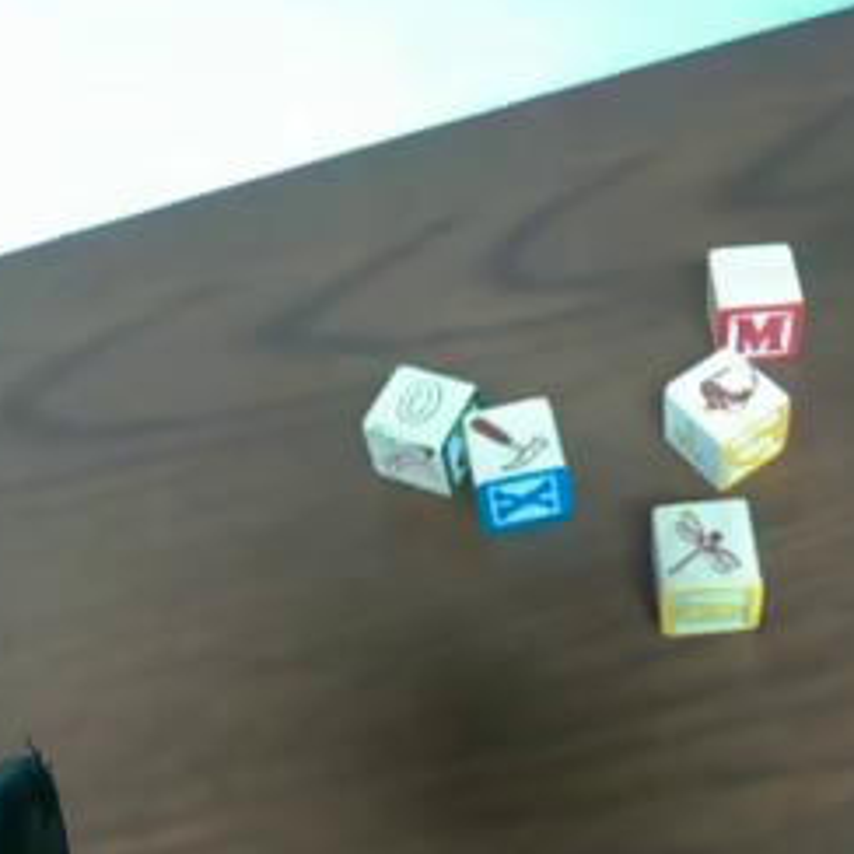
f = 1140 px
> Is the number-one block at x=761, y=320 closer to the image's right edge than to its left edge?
yes
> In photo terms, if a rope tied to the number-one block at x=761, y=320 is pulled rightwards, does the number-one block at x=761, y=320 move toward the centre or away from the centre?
away from the centre
